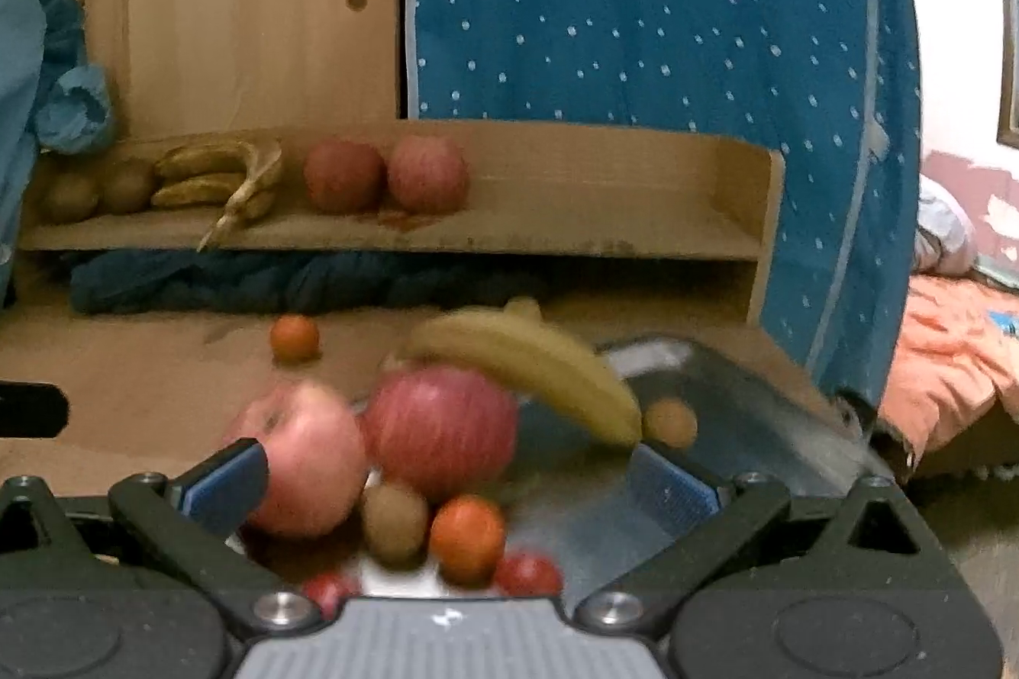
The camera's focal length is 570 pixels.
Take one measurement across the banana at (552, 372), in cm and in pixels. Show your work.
True span ≈ 11.5 cm
Endpoints: (428, 320), (640, 410)
Span in pixels = √((640 - 428)² + (410 - 320)²) = 230 px
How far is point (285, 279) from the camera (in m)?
0.426
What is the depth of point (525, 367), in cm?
25.9
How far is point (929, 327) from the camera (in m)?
1.040
